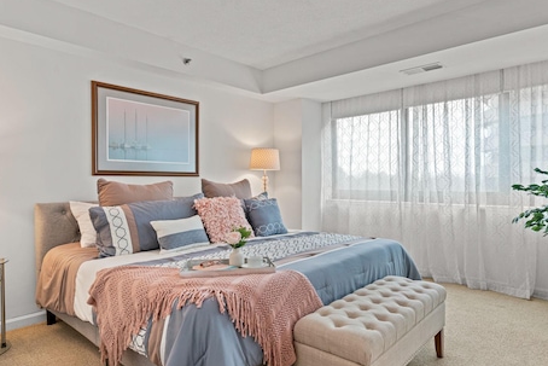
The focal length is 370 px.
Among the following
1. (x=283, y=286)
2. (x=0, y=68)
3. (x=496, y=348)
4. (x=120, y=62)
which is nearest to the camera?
(x=283, y=286)

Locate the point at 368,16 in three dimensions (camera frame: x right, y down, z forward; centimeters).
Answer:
(83, -144, 315)

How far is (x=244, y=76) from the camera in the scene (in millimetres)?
4541

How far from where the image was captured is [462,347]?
254 centimetres

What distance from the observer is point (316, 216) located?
528 centimetres

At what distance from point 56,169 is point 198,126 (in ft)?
5.06

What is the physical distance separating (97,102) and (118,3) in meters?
0.97

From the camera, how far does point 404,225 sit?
4515 millimetres

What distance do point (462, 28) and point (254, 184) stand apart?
3.08 meters

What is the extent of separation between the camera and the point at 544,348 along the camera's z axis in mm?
2468

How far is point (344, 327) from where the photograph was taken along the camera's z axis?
5.79ft

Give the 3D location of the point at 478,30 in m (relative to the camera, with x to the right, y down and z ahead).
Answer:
(1.66, -1.23, 2.88)

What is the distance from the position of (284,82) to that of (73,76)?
86.3 inches

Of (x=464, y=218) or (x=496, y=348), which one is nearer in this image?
(x=496, y=348)

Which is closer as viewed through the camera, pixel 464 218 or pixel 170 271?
pixel 170 271

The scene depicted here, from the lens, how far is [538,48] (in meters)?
3.04

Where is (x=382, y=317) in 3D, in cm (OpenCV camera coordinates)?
(57, 71, 191)

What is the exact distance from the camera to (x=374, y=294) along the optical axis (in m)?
2.25

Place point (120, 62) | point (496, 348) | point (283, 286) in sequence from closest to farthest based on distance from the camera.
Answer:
point (283, 286) → point (496, 348) → point (120, 62)

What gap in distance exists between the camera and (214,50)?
4.03m

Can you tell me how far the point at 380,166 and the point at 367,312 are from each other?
10.0ft

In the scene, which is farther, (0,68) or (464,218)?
(464,218)

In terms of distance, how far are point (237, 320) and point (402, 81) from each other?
3.44 metres
